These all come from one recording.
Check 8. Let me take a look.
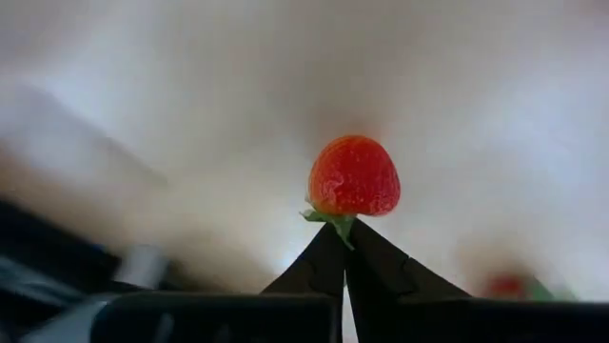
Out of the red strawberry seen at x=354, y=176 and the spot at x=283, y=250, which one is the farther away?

The spot at x=283, y=250.

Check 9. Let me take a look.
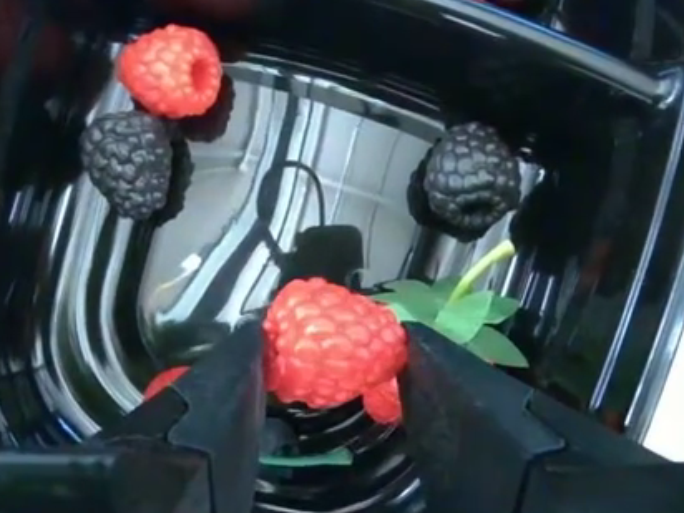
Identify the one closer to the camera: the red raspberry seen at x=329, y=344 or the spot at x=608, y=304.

The red raspberry seen at x=329, y=344.

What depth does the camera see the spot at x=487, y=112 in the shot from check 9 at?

14.2 centimetres.

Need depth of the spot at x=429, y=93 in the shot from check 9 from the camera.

14.5 centimetres.

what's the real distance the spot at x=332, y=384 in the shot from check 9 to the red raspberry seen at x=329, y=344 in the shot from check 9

0.7 centimetres.

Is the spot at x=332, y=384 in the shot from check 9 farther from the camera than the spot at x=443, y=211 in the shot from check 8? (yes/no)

No.

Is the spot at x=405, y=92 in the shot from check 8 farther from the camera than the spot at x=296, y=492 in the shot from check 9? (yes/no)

No.

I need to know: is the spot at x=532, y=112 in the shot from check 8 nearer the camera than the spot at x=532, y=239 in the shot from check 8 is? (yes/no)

Yes.

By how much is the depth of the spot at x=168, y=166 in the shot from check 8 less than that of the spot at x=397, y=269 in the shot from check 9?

4.1 centimetres.

